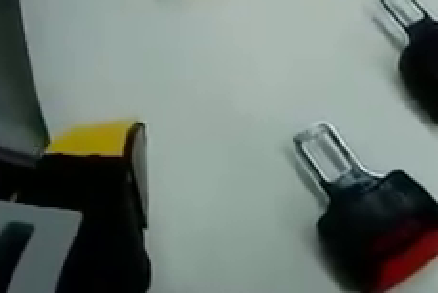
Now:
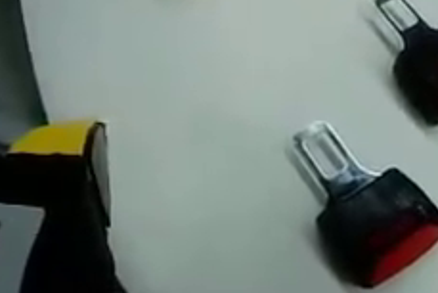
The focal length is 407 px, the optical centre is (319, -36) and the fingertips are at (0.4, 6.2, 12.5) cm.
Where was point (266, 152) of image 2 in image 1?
[268, 153]
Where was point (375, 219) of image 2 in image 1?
[379, 223]
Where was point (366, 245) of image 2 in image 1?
[369, 251]
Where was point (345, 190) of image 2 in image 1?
[347, 193]
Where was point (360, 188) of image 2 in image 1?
[363, 191]
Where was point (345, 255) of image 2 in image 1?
[347, 262]
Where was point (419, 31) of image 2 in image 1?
[425, 26]
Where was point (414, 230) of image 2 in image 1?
[420, 236]
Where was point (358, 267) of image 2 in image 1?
[361, 274]
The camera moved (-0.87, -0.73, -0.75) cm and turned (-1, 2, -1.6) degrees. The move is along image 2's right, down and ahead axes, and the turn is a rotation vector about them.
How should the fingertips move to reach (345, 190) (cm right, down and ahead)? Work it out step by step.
Same point in image 1: (347, 193)
Lens distortion: noticeable, but triangulation still works here
With the camera's turn undone = (347, 193) rotated by (1, -2, 1.6) degrees = (326, 184)
Shift in x = 326 − 345 = -19 px
Pixels from centre = 326 − 319 = 7 px
Depth = (focal length × move right − pixels from centre × move ahead) ÷ shift = (407 × (-0.87) − 7 × (-0.75)) ÷ (-19) = (-354.09 − (-5.25)) ÷ (-19) = -348.84 ÷ (-19) = 18.4 cm
Right of the camera ≈ 1.3 cm
Down from the camera ≈ 11.5 cm
From the fingertips = (right, down, depth) − fingertips = (1.3, 11.5, 18.4) − (0.4, 6.2, 12.5) = (0.9, 5.3, 5.9) cm
Between the fingers? no
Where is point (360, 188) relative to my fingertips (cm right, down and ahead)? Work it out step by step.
Same point in image 1: (363, 191)
Lens distortion: noticeable, but triangulation still works here
With the camera's turn undone = (363, 191) rotated by (1, -2, 1.6) degrees = (342, 182)
Shift in x = 342 − 360 = -18 px
Pixels from centre = 342 − 319 = 23 px
Depth = (focal length × move right − pixels from centre × move ahead) ÷ shift = (407 × (-0.87) − 23 × (-0.75)) ÷ (-18) = (-354.09 − (-17.25)) ÷ (-18) = -336.84 ÷ (-18) = 18.7 cm
Right of the camera ≈ 2.1 cm
Down from the camera ≈ 11.6 cm
From the fingertips = (right, down, depth) − fingertips = (2.1, 11.6, 18.7) − (0.4, 6.2, 12.5) = (1.7, 5.4, 6.2) cm
Between the fingers? no
